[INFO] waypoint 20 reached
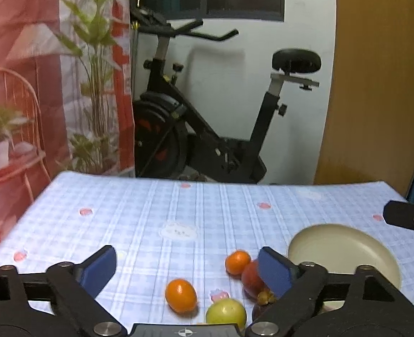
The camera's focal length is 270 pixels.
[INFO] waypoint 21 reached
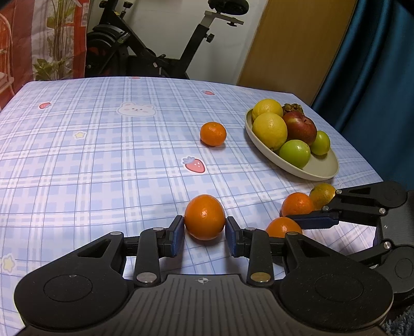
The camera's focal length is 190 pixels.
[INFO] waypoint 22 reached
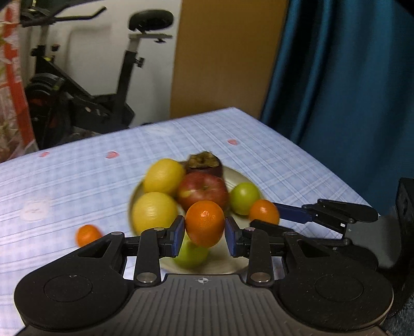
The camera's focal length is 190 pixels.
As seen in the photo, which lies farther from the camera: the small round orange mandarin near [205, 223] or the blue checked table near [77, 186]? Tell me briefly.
the blue checked table
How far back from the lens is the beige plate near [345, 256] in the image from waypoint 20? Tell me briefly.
Maybe 15.3 inches.
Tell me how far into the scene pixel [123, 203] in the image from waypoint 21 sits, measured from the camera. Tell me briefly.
6.9 inches.
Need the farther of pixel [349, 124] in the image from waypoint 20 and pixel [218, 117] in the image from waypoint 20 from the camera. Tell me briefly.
Pixel [218, 117] in the image from waypoint 20 sits farther back.
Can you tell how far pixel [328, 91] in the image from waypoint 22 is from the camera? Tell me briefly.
The depth is 16.1 inches.
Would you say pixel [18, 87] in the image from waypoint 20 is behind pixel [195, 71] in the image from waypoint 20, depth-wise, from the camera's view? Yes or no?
No
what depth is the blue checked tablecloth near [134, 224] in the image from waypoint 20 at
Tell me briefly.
Approximately 17.9 inches.
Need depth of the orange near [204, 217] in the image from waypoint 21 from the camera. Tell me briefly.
That's 5.6 inches.
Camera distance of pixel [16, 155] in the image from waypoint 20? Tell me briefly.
Its depth is about 29.4 inches.
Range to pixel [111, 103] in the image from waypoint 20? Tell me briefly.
44.3 inches or so.
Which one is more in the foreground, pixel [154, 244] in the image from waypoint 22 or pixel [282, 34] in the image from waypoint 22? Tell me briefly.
Pixel [154, 244] in the image from waypoint 22, I think.
